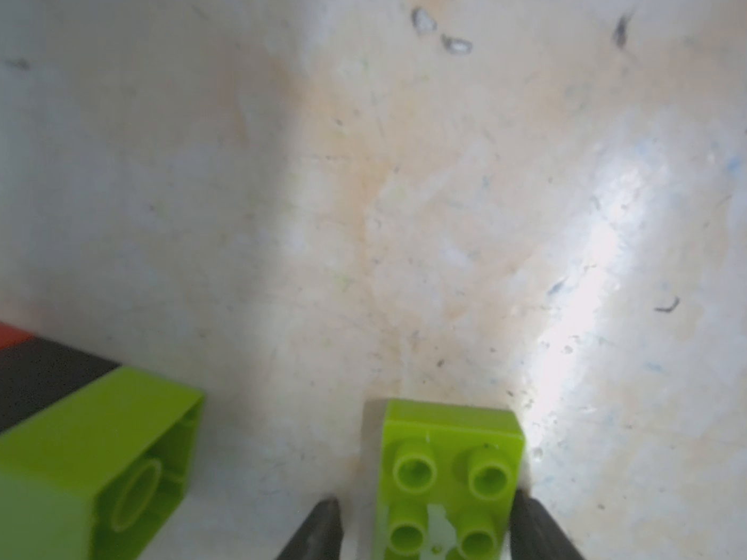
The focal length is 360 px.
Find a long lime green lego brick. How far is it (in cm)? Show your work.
Location: (452, 449)
Endpoints: (376, 503), (509, 514)
Apparent size = sqrt((509 - 376)^2 + (514 - 503)^2) = 133 px
Physical size ≈ 3.0 cm
Distance from the camera = focal length * physical size / apparent size = 360 * 3.0 / 133 = 8.1 cm
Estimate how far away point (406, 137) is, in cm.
6.8
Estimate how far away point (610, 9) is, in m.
0.06
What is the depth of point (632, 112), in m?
0.07
